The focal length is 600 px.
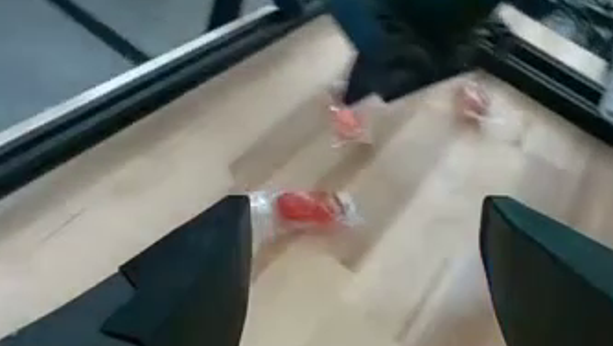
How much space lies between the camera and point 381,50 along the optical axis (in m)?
0.345

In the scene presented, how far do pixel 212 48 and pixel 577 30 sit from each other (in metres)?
2.381

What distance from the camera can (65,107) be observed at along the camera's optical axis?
0.400 metres

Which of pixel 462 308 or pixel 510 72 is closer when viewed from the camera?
pixel 462 308

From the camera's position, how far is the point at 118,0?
6.504 ft

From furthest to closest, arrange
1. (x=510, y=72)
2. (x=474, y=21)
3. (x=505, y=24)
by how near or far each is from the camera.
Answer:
(x=505, y=24)
(x=510, y=72)
(x=474, y=21)

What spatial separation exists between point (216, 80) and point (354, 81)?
0.115 metres

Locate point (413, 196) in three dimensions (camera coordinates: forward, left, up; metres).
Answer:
(0.455, -0.081, -0.017)

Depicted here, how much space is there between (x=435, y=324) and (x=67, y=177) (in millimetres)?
247

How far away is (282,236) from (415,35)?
0.153 m

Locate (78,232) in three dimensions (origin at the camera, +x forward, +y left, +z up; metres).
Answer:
(0.350, 0.131, -0.034)

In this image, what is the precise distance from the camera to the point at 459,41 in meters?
0.394

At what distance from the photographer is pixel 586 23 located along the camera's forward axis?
246.5 cm

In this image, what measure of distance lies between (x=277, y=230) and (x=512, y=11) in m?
0.506

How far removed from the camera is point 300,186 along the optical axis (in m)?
0.428

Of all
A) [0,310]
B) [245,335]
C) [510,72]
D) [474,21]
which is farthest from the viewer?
[510,72]

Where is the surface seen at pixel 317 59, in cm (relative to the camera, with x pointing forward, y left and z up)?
(54.1, -1.0, 10.4)

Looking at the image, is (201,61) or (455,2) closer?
(455,2)

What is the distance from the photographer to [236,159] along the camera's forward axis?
42.7 cm

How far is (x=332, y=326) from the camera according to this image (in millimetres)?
358

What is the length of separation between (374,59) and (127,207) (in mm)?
175

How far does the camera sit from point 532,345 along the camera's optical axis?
0.088m

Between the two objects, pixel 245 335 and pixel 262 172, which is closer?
pixel 245 335
